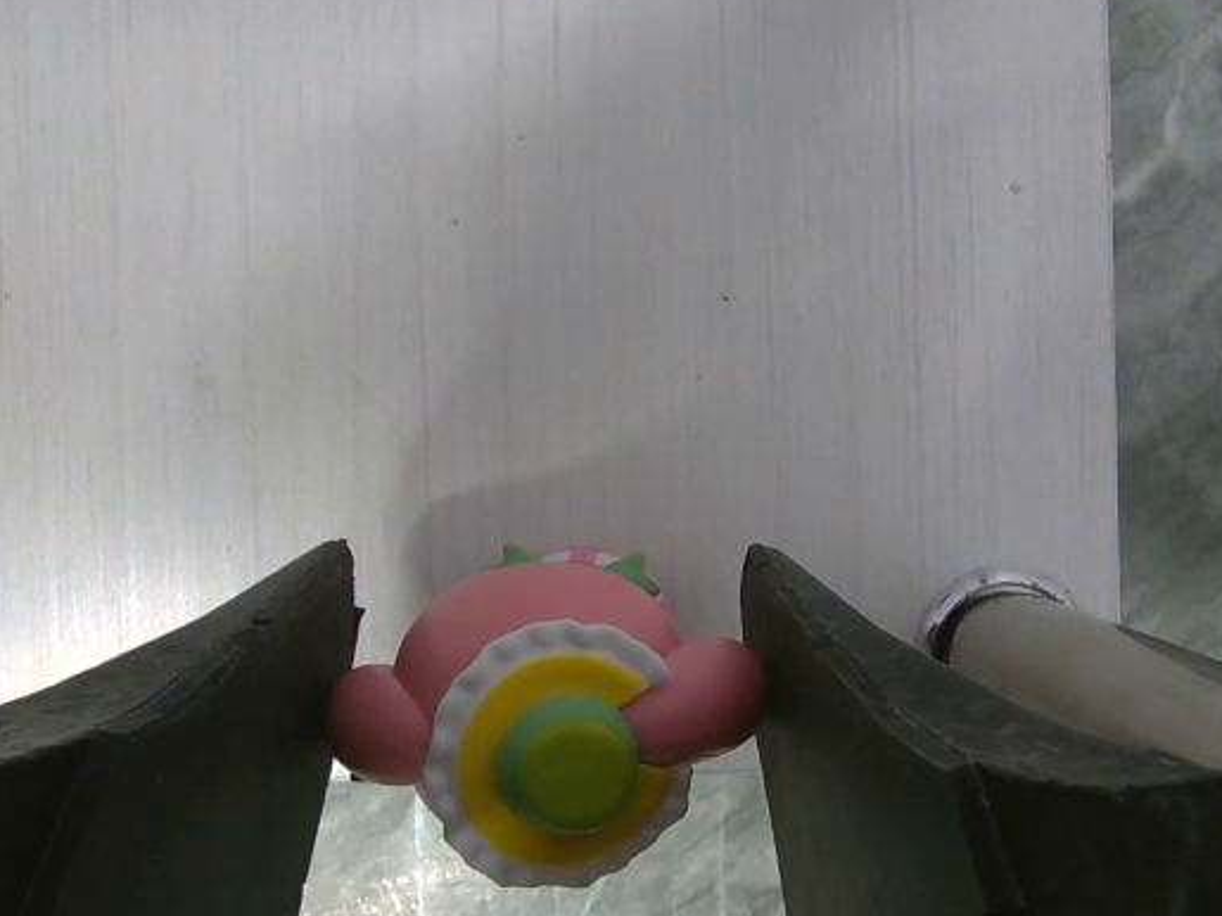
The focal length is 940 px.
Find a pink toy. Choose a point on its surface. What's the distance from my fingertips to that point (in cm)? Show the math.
Where the fingertips would meet: at (548, 571), depth ≈ 14.9 cm
Pink toy: at (546, 708), depth ≈ 11.3 cm
Forward = object depth − fingertip depth = 11.3 − 14.9 = -3.6 cm
Right of the fingertips ≈ 0.1 cm
Down from the fingertips ≈ 1.2 cm
Distance = √(forward² + right² + down²) = √((-3.6)² + 0.1² + 1.2²) = 3.8 cm
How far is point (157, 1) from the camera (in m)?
0.17
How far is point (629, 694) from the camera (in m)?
0.12
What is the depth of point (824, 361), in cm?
16.5
